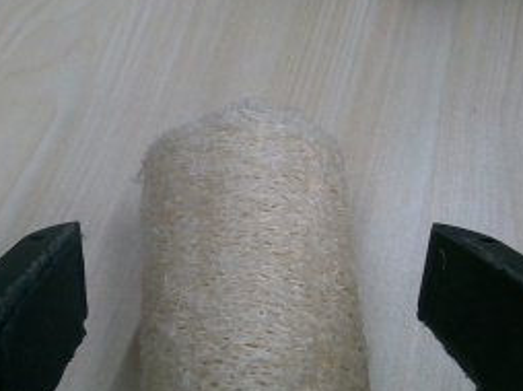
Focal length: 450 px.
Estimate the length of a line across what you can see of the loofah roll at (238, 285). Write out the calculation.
Real span ≈ 4.3 cm
Edge pixels: (145, 285), (355, 285)
Apparent span = 355 − 145 = 210 px
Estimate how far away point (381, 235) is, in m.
0.14
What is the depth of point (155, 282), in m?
0.09
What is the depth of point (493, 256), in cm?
7.7
